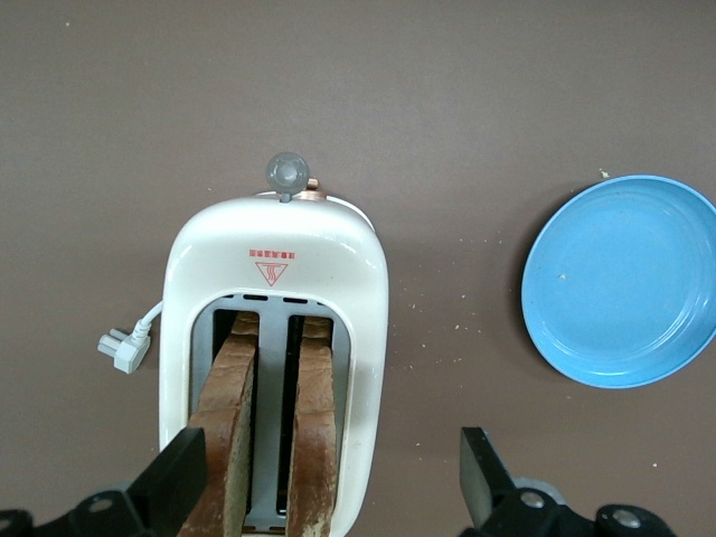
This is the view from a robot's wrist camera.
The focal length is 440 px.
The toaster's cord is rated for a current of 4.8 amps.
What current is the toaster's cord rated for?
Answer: 4.8 amps
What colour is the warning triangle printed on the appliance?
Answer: Red
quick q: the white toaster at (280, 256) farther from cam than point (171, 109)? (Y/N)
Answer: N
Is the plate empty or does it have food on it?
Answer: The plate is empty apart from a tiny crumb or so.
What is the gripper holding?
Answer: Nothing that can be seen
